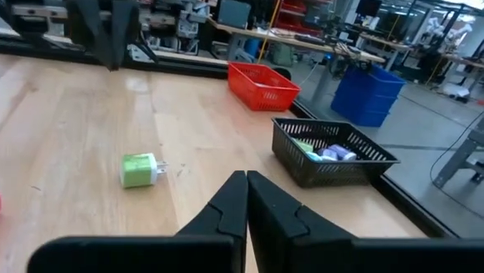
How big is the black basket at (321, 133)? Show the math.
Real size ≈ 16.6 cm
Edge pixels: (274, 152), (393, 156)
Apparent size = √((393 - 274)² + (156 - 152)²) = 119 px
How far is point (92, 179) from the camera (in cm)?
28.5
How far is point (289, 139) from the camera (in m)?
0.36
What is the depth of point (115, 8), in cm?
28.9
